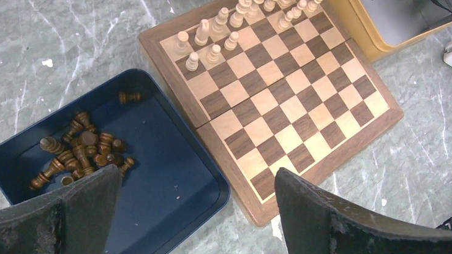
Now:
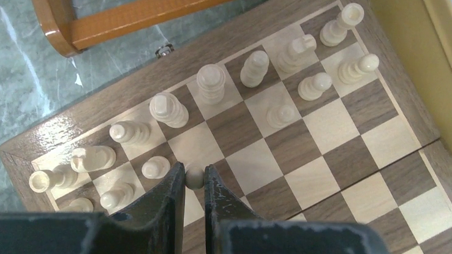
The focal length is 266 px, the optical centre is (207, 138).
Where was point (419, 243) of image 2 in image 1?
[352, 83]
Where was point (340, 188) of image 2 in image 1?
[315, 57]
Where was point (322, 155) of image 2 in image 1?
[304, 43]
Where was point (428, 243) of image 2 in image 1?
[355, 82]
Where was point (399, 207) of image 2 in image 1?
[341, 66]
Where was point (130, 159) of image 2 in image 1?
[214, 41]
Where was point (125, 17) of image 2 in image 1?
out of view
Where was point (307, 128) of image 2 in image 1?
[296, 31]
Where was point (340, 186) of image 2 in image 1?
[314, 56]
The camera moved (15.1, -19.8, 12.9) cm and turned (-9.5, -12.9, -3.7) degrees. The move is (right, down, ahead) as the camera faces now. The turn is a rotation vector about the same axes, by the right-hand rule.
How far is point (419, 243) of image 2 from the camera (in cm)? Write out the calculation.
In image 1: (352, 83)
Lens distortion: small
Corrected for the turn = (352, 83) rotated by (9.5, 12.9, 3.7) degrees = (460, 34)
Disparity in y = 34 - 243 = -209 px
Pixels from centre = 34 - 138 = -104 px
Depth = (focal length * move down - pixels from centre * move ahead) / disparity = (266 * (-19.8) - (-104) * 12.9) / (-209) = (-5266.8 - (-1341.6)) / (-209) = -3925.2 / (-209) = 18.8 cm
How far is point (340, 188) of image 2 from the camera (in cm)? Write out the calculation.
In image 1: (315, 57)
Lens distortion: small
Corrected for the turn = (315, 57) rotated by (9.5, 12.9, 3.7) degrees = (413, 1)
Disparity in y = 1 - 188 = -187 px
Pixels from centre = 1 - 138 = -137 px
Depth = (focal length * move down - pixels from centre * move ahead) / disparity = (266 * (-19.8) - (-137) * 12.9) / (-187) = (-5266.8 - (-1767.3)) / (-187) = -3499.5 / (-187) = 18.7 cm
